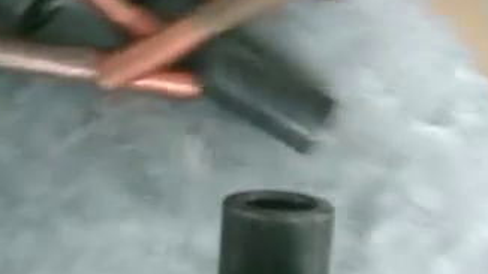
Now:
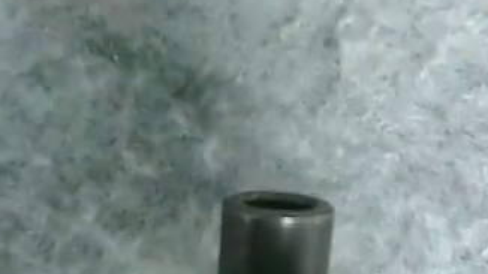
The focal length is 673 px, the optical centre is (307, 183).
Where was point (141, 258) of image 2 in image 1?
out of view
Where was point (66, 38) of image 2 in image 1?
[110, 168]
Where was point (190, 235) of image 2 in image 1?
out of view
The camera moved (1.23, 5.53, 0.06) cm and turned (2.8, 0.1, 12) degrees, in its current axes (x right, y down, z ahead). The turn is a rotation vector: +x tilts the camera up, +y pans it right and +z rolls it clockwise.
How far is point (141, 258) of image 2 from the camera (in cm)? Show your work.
Match in image 1: out of view, so can't triangulate
Depth ≈ 17.5 cm
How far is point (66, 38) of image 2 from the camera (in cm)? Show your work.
Match in image 1: (110, 168)
Lens distortion: small
Without the rotation = (110, 168) rotated by (-2.8, -0.1, -12) degrees = (113, 242)
Disparity in y = 242 - 38 = 204 px
Pixels from centre = 242 - 183 = 59 px
Depth = (focal length * move down - pixels from centre * move ahead) / disparity = (673 * 5.53 - 59 * 0.06) / 204 = (3721.69 - 3.54) / 204 = 3718.15 / 204 = 18.2 cm
